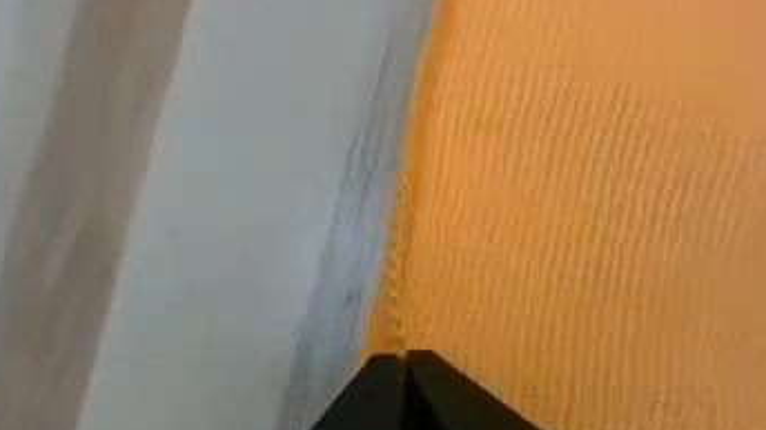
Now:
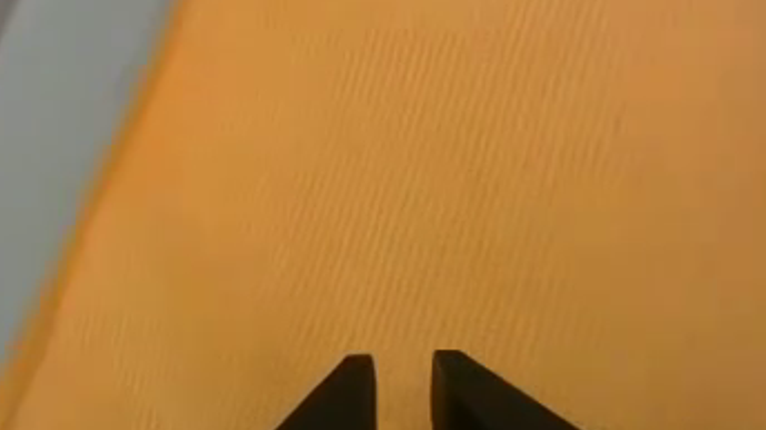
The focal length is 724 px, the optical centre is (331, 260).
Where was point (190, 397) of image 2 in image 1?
[519, 343]
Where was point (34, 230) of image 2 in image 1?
[307, 148]
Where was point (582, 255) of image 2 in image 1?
out of view
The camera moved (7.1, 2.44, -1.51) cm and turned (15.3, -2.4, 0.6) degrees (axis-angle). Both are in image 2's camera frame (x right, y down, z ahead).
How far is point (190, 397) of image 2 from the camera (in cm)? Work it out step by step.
Same point in image 1: (519, 343)
Lens distortion: small
With the camera's turn undone = (519, 343) rotated by (-15.3, 2.4, -0.6) degrees = (568, 550)
Parallax in x = 568 − 190 = 378 px
Pixels from centre = 568 − 331 = 237 px
Depth = (focal length × move right − pixels from centre × move ahead) / parallax = (724 × 7.1 − 237 × (-1.51)) / 378 = (5140.4 − (-357.87)) / 378 = 5498.27 / 378 = 14.5 cm
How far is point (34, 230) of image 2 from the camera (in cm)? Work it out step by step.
Same point in image 1: (307, 148)
Lens distortion: small
With the camera's turn undone = (307, 148) rotated by (-15.3, 2.4, -0.6) degrees = (337, 343)
Parallax in x = 337 − 34 = 303 px
Pixels from centre = 337 − 331 = 6 px
Depth = (focal length × move right − pixels from centre × move ahead) / parallax = (724 × 7.1 − 6 × (-1.51)) / 303 = (5140.4 − (-9.06)) / 303 = 5149.46 / 303 = 17.0 cm
